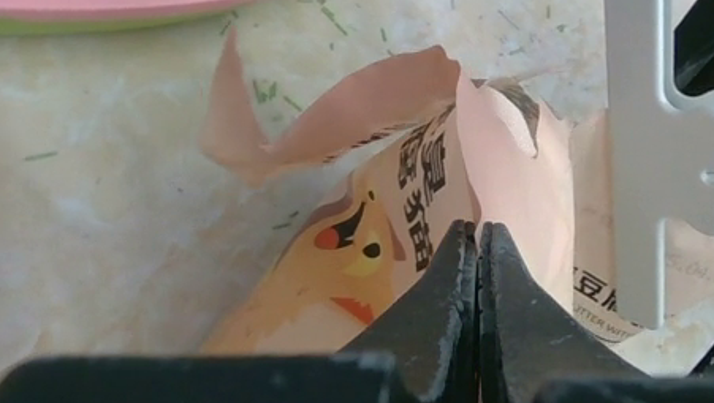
Euclidean the spot at pixel x=670, y=152–the spot at pixel x=133, y=182 (m) ... 0.290
distance from the spot at pixel x=195, y=217 to the spot at pixel x=570, y=370 (m) ... 0.349
the spot at pixel x=38, y=18 distance from the spot at pixel x=608, y=261 (m) ... 0.267
